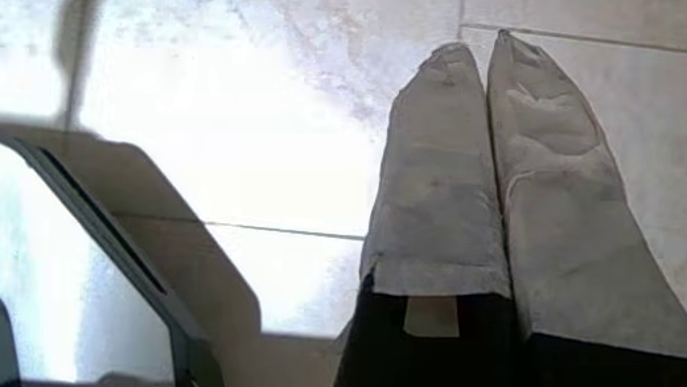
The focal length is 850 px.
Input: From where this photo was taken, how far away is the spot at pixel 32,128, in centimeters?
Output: Close to 76.1 centimeters.
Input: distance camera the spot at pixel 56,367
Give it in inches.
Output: Around 20.6 inches.
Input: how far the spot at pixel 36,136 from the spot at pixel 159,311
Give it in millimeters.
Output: Somewhere around 307 millimeters.
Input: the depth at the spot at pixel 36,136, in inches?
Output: About 29.9 inches from the camera.
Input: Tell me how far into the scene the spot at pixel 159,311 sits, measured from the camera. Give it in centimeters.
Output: 52.4 centimeters or so.
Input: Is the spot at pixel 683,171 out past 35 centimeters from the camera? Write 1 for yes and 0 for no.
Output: 1
